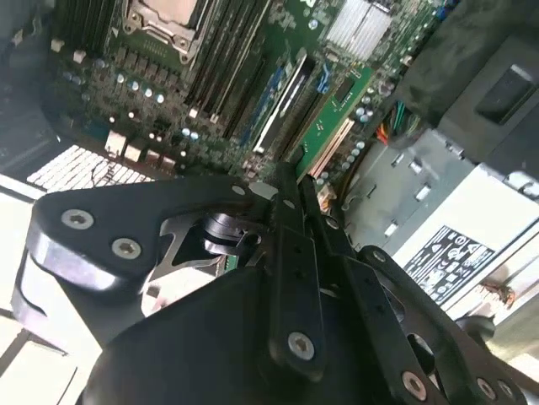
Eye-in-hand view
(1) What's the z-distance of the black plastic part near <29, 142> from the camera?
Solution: 27.8 cm
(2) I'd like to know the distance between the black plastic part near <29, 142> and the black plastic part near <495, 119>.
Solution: 35.1 cm
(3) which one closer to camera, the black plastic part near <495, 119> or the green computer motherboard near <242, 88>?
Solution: The black plastic part
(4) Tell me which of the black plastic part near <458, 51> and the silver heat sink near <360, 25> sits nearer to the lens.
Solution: The black plastic part
